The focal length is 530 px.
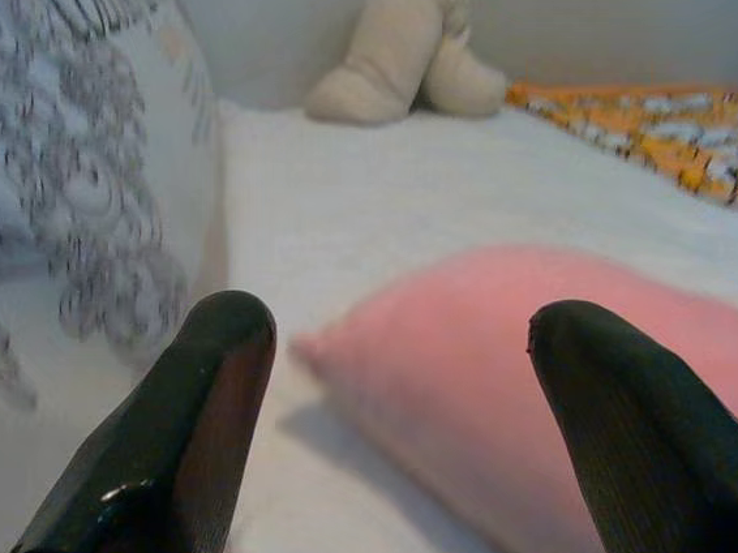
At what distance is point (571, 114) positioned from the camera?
47.91 inches

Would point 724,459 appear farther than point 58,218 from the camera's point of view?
No

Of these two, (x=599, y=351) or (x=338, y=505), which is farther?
(x=338, y=505)

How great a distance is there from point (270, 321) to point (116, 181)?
29.1 cm

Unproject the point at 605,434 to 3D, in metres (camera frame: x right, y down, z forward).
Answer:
(0.035, 0.023, 0.078)

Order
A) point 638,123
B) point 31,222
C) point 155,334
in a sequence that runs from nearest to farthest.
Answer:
point 31,222
point 155,334
point 638,123

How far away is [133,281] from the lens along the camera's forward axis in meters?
0.32

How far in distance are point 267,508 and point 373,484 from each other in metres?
0.07

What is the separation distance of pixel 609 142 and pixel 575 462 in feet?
3.63

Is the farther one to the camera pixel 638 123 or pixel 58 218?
pixel 638 123

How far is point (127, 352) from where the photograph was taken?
0.28 metres

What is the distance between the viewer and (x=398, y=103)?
113.5 centimetres

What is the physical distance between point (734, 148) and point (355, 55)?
2.585 ft

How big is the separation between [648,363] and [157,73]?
1.909 feet

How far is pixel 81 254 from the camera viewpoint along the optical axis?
0.896ft

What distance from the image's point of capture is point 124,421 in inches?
2.50

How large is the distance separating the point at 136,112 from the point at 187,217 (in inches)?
3.69

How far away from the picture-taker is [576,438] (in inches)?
3.41

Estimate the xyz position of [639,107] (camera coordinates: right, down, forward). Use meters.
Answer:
(0.658, -0.410, 1.298)

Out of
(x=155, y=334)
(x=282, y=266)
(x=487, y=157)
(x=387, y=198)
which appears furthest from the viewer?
(x=487, y=157)

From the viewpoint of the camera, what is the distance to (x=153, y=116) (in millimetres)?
473

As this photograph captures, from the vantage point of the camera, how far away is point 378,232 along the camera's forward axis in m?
0.70

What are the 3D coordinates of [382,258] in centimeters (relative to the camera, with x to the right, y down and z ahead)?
(1.6, -2.0, 64.3)
